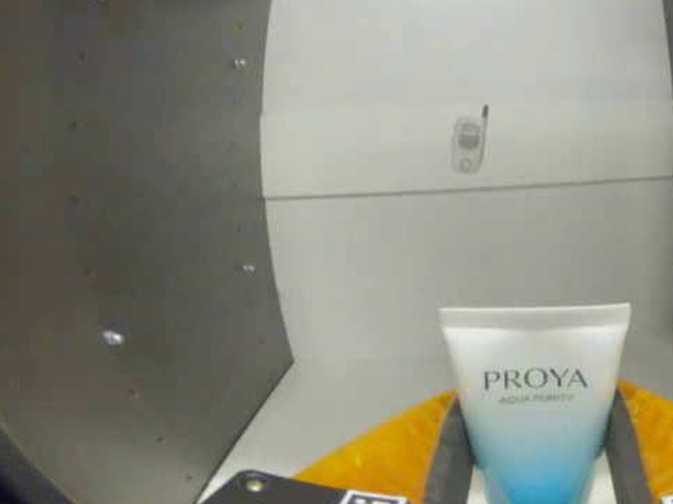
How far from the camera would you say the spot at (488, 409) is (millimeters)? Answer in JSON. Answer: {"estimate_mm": 116}
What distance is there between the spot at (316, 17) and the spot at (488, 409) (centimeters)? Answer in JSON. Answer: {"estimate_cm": 38.3}
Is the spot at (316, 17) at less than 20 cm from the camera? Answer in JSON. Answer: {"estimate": false}
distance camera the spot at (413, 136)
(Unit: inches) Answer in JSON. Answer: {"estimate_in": 14.4}
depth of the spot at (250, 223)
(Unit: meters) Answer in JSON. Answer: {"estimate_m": 0.365}
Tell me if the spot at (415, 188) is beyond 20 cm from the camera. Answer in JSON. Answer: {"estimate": true}
